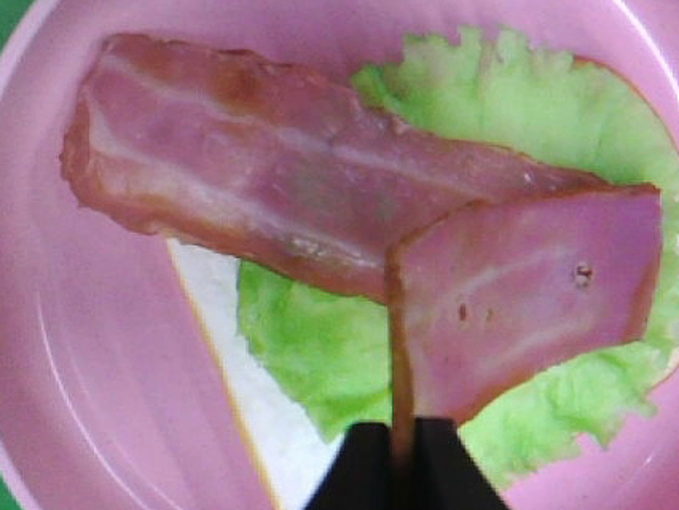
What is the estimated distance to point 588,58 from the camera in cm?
20.7

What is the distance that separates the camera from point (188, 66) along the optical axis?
0.18 metres

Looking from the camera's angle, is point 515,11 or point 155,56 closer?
point 155,56

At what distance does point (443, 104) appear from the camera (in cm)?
18.4

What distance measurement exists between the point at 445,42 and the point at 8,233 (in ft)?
0.35

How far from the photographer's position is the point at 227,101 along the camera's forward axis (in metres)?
0.17

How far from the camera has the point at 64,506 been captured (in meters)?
0.18

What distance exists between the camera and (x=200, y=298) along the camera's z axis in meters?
0.18

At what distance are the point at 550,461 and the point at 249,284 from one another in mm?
93

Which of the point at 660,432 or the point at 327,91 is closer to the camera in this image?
the point at 327,91

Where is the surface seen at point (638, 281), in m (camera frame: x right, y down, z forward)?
(0.072, 0.006, 0.185)

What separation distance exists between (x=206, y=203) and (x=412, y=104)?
52 millimetres

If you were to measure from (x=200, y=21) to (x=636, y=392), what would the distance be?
0.14 metres

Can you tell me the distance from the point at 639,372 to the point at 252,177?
0.11 m

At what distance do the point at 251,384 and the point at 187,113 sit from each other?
0.07m

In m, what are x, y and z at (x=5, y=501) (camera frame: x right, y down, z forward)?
(-0.085, 0.063, 0.207)

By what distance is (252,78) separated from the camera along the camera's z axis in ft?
0.57

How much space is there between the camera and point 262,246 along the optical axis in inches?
6.99

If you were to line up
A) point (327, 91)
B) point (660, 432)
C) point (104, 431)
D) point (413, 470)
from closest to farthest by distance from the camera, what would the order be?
1. point (413, 470)
2. point (327, 91)
3. point (104, 431)
4. point (660, 432)

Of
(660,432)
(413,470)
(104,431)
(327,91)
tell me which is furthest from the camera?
(660,432)

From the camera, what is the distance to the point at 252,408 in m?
0.19

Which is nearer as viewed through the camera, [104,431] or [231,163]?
[231,163]

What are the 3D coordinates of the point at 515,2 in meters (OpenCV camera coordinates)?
(0.046, -0.065, 0.203)
